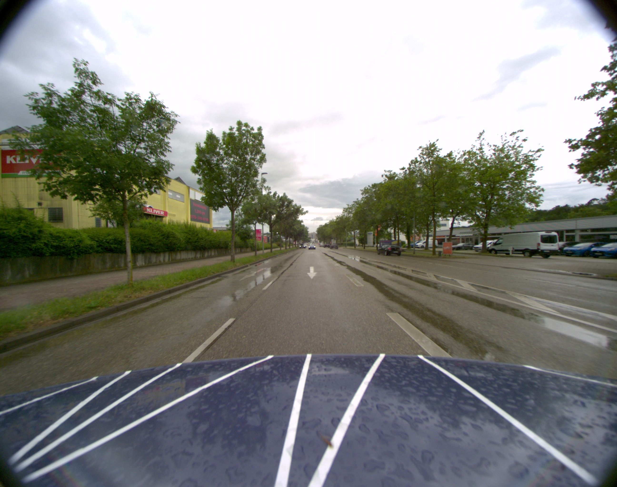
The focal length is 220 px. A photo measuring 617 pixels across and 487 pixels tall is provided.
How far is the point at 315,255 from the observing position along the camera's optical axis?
1043 inches

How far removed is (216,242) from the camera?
24660 millimetres

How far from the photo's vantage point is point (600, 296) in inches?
252

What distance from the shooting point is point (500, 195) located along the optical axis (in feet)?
71.0

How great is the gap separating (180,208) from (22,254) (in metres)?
29.7

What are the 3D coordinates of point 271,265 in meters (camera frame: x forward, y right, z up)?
(17.19, -3.05, -1.56)

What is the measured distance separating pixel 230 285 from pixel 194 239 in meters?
13.3

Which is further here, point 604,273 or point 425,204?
point 425,204

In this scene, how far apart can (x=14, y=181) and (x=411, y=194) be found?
123ft

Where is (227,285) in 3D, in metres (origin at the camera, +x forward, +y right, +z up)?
(9.32, -3.55, -1.71)

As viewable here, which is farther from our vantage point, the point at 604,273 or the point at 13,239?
the point at 604,273

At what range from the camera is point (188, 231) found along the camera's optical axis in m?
20.9

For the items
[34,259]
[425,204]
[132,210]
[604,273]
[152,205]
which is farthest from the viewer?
[152,205]

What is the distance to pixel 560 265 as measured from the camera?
13794mm

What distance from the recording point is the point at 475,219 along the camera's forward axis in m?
26.1

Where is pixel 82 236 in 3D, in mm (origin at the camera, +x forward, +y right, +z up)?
(10707, -11251, 458)

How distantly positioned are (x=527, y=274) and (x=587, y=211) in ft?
282

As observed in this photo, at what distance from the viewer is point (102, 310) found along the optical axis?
5.54 m

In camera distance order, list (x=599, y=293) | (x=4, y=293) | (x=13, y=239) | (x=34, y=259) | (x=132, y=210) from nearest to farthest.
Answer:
(x=599, y=293), (x=4, y=293), (x=13, y=239), (x=34, y=259), (x=132, y=210)

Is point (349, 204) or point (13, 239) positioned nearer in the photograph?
point (13, 239)

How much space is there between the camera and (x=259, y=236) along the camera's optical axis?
165 feet

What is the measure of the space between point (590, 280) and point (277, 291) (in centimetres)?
1308

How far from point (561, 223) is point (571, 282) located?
1213 inches
